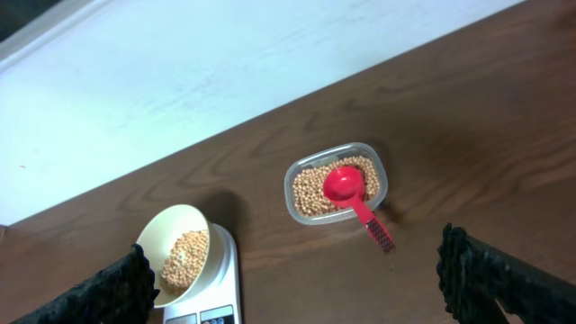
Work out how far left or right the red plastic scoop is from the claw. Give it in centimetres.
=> Roughly 9.3 centimeters to the right for the red plastic scoop.
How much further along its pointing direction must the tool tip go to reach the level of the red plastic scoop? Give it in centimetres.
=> 33.9 centimeters or so.
